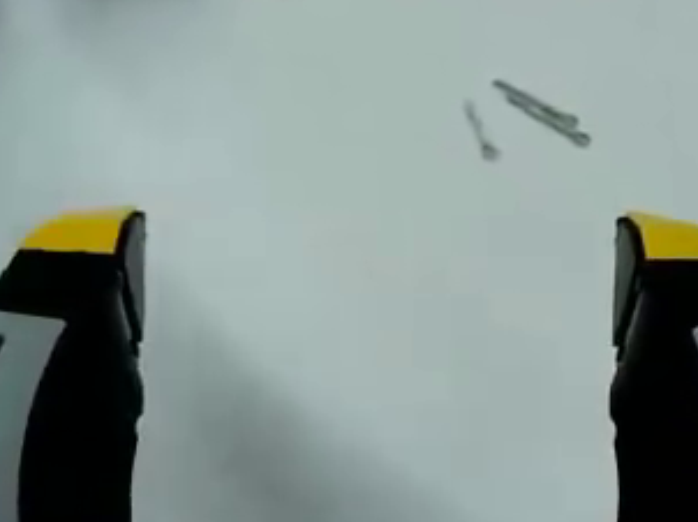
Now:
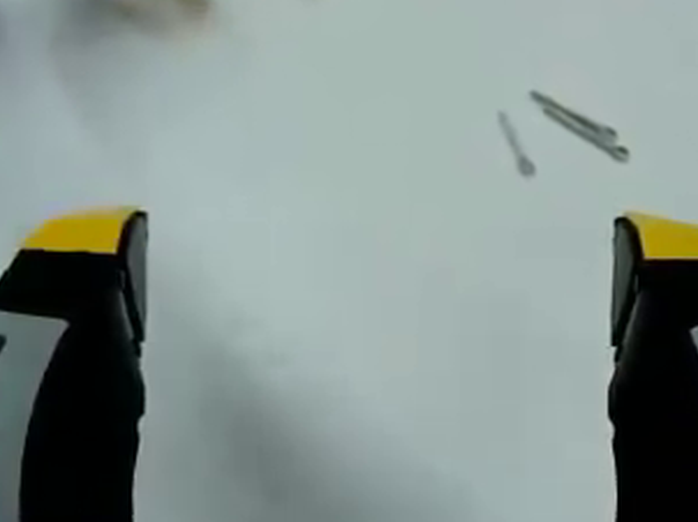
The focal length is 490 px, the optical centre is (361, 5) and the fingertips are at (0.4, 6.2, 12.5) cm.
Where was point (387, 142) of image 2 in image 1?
[358, 129]
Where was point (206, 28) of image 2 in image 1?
[189, 16]
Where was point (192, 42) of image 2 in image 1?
[176, 29]
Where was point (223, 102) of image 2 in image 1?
[204, 87]
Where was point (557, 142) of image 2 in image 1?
[520, 128]
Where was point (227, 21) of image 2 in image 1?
[208, 10]
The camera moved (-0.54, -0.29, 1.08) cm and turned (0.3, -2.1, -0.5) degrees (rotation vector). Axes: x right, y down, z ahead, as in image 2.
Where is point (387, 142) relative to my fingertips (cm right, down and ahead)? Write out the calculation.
In image 1: (358, 129)
Lens distortion: small
With the camera's turn undone = (358, 129) rotated by (-0.3, 2.1, 0.5) degrees = (375, 132)
Shift in x = 375 - 387 = -12 px
Pixels from centre = 375 - 361 = 14 px
Depth = (focal length * move right - pixels from centre * move ahead) / shift = (490 * (-0.54) - 14 * 1.08) / (-12) = (-264.6 - 15.12) / (-12) = -279.72 / (-12) = 23.3 cm
Right of the camera ~ 1.2 cm
Down from the camera ~ 6.7 cm
From the fingertips = (right, down, depth) - fingertips = (1.2, 6.7, 23.3) - (0.4, 6.2, 12.5) = (0.8, 0.5, 10.8) cm
Between the fingers? no
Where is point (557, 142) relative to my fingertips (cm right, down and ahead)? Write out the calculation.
In image 1: (520, 128)
Lens distortion: too large to triangulate
Depth ~ 22.4 cm
Right of the camera ~ 9.8 cm
Down from the camera ~ 6.8 cm
From the fingertips = (right, down, depth) - fingertips = (9.8, 6.8, 22.4) - (0.4, 6.2, 12.5) = (9.4, 0.6, 9.9) cm
Between the fingers? no
